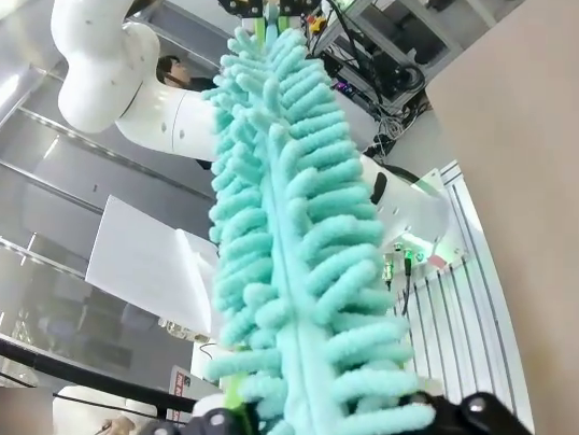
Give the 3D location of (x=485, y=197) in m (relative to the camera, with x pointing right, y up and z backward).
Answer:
(0.287, 0.032, -0.517)

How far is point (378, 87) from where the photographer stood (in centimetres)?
205.8

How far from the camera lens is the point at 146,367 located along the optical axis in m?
2.50

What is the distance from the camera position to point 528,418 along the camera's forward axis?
43.5 cm

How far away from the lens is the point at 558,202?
409 mm

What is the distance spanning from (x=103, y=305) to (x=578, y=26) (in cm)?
286.3

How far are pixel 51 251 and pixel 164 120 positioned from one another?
2.41 m

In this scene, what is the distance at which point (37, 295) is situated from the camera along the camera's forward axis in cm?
218.2

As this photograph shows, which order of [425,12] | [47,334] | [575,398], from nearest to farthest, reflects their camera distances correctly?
1. [575,398]
2. [425,12]
3. [47,334]

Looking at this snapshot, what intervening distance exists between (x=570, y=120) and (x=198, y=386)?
0.96 meters

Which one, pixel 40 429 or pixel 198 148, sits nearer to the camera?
pixel 198 148

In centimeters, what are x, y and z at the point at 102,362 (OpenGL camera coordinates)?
(-129.8, -97.4, -232.3)

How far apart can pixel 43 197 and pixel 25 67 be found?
1.19m

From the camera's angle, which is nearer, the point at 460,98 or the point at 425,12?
the point at 460,98

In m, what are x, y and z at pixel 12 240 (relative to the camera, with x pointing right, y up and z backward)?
(-1.920, -0.127, -2.195)

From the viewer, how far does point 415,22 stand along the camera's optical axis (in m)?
2.22

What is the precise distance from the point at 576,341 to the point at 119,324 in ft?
8.97

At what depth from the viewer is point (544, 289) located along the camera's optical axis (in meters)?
0.39

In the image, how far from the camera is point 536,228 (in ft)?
1.40

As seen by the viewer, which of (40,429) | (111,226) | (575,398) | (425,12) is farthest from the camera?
(425,12)

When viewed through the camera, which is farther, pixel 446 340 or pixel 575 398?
pixel 446 340

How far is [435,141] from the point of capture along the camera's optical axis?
6.316 feet

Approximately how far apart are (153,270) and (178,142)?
0.31m
